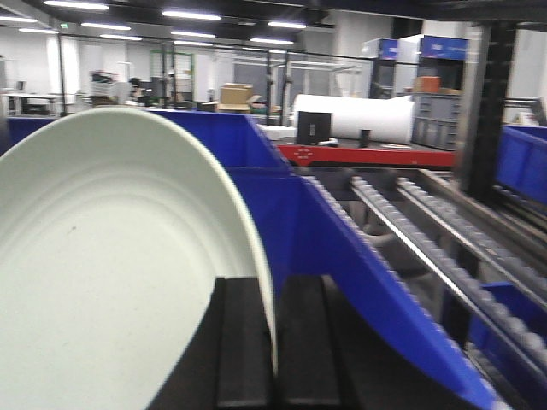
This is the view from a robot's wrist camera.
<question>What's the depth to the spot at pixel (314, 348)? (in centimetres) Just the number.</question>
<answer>8</answer>
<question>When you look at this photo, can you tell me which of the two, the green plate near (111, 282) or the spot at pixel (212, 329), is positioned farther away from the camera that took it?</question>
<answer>green plate near (111, 282)</answer>
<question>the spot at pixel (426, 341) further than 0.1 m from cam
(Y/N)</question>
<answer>Y</answer>
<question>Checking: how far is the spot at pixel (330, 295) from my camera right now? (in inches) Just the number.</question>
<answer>4</answer>
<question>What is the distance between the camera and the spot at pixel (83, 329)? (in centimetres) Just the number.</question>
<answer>18</answer>
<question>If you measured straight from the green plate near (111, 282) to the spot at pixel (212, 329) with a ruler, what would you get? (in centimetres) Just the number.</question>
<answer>11</answer>
